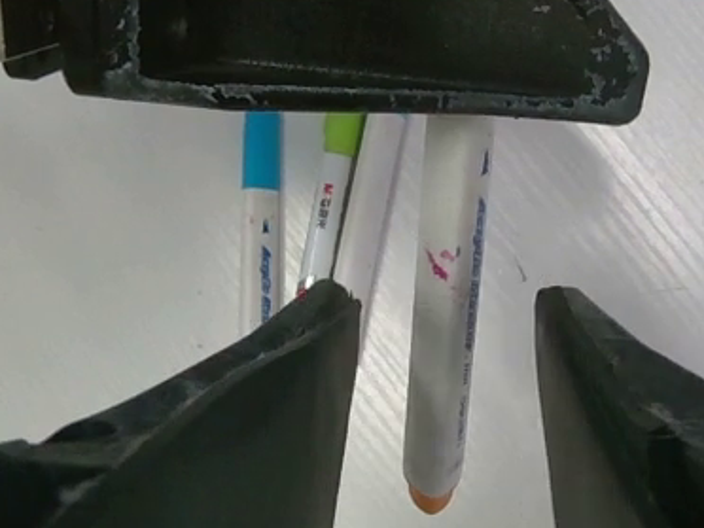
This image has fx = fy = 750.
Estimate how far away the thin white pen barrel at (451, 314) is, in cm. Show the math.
True span ≈ 1.1 cm
Edge pixels: (413, 311), (476, 316)
Span in the image = √((476 − 413)² + (316 − 311)²) = 63 px
Distance = focal length × true span / span in the image = 750 × 1.1 / 63 = 13.1 cm
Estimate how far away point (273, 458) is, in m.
0.09
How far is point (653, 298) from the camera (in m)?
0.24
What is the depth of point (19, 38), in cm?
8.8
